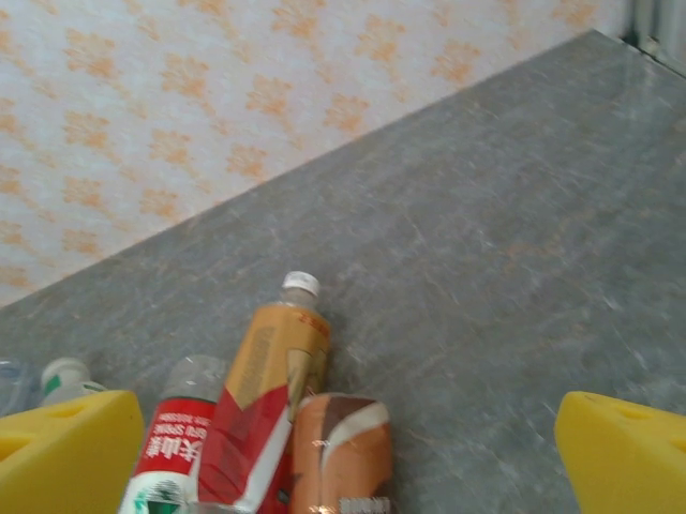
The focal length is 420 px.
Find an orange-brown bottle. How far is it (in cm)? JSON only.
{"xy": [341, 454], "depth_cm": 23.1}
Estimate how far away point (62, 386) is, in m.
0.39
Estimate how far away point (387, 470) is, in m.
0.24
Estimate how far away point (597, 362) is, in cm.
26.1
